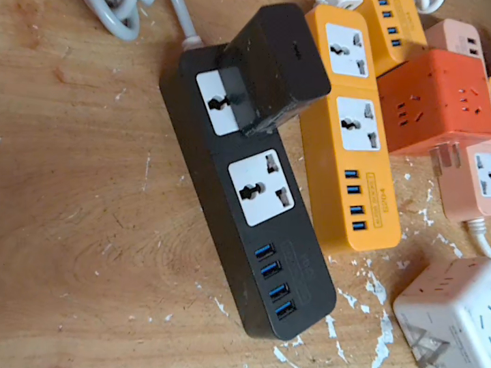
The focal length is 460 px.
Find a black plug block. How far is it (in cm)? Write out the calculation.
Position in the image: (256, 214)
Endpoints: (198, 49), (298, 334)
Apparent span = √((298 − 198)² + (334 − 49)²) = 302 px
Real span ≈ 15.6 cm
Distance = focal length × real span / apparent span = 460 × 15.6 / 302 = 23.8 cm
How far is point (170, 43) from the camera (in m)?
0.279
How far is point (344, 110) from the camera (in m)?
0.301
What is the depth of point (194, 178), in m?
0.266
